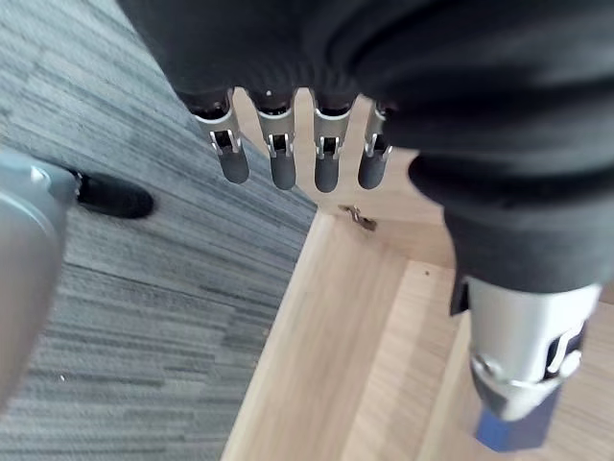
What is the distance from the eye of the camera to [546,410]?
0.52 m

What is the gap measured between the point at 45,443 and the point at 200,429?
0.930ft

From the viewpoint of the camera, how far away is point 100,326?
53.8cm

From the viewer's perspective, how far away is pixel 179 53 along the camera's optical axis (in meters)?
0.06

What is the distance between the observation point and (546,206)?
0.04 m

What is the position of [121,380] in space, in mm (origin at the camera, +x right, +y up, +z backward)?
(-379, -276, -567)

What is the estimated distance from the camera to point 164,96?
552mm

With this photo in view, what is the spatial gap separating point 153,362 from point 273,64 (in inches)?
27.18

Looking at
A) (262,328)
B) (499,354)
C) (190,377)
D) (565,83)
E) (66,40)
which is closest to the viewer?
(565,83)

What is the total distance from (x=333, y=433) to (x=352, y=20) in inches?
38.18

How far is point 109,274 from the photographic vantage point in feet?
1.76

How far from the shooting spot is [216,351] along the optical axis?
67.2 centimetres

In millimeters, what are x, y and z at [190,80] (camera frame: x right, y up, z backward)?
(-30, 37, -69)

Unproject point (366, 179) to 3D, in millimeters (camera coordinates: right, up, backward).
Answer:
(27, 33, -159)

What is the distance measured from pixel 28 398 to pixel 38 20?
0.61 meters

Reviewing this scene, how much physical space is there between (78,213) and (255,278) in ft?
1.19

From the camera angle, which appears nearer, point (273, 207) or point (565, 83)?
point (565, 83)

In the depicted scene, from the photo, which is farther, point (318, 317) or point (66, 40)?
point (318, 317)

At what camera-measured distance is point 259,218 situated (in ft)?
2.27

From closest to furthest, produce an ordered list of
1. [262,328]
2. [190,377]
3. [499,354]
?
1. [499,354]
2. [190,377]
3. [262,328]

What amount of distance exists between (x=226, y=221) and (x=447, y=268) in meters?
0.60

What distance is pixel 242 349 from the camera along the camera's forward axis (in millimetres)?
710
